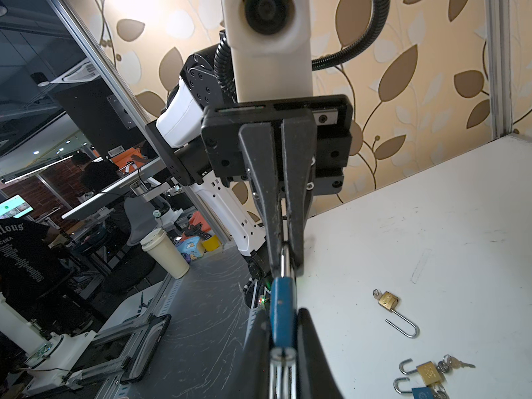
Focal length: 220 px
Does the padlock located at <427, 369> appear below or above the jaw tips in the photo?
The padlock located at <427, 369> appears below the jaw tips in the photo.
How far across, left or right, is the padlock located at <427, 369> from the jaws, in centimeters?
Just about 21.4 centimeters right.
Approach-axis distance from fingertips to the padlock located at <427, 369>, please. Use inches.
4.8 inches more.
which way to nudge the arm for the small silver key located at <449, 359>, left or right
right
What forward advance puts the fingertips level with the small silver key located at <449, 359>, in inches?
About 5.1 inches, forward only.
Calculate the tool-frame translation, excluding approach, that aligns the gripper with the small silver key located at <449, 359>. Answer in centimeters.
Shift 25.0 centimeters right and 27.1 centimeters down.
